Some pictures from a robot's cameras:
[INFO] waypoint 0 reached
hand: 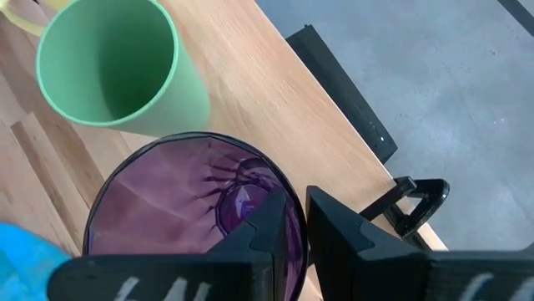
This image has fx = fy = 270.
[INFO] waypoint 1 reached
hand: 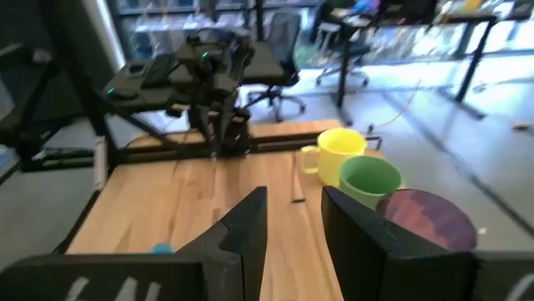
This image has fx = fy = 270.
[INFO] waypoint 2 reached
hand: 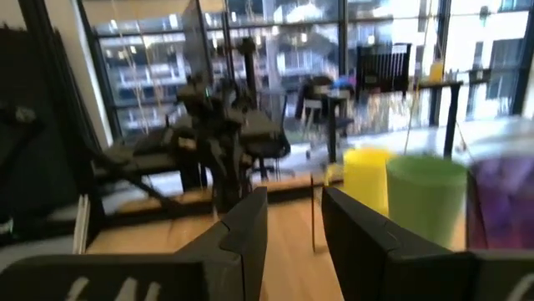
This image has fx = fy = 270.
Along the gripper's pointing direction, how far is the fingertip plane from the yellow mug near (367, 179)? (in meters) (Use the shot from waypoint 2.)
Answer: Roughly 0.278 m.
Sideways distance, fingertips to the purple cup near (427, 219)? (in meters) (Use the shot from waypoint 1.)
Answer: Right: 0.156 m.
